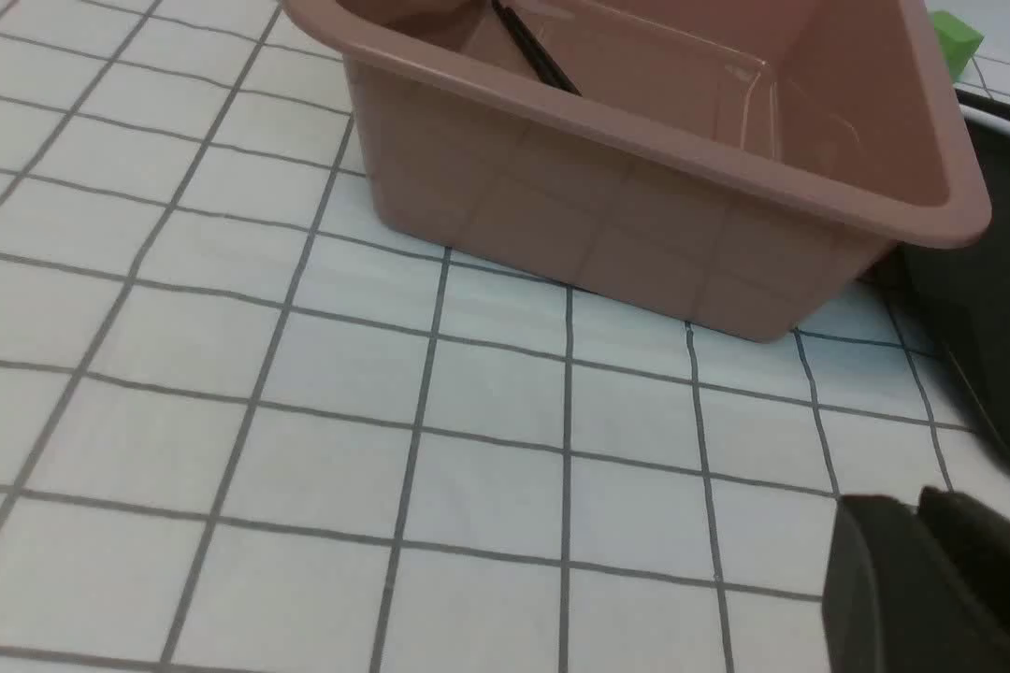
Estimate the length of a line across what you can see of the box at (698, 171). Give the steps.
Actual size ≈ 20.4 cm
Opposite edges: (366, 171), (980, 171)
Size in the image = 980 - 366 = 614 px
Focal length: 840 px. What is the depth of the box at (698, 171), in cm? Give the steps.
Distance = focal length * actual size / size in the image = 840 * 20.4 / 614 = 27.9 cm
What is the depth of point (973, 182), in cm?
27.3
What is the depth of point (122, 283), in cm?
26.5
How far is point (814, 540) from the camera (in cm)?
27.0
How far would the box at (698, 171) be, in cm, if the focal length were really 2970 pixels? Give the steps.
Distance = focal length * actual size / size in the image = 2970 * 20.4 / 614 = 98.7 cm
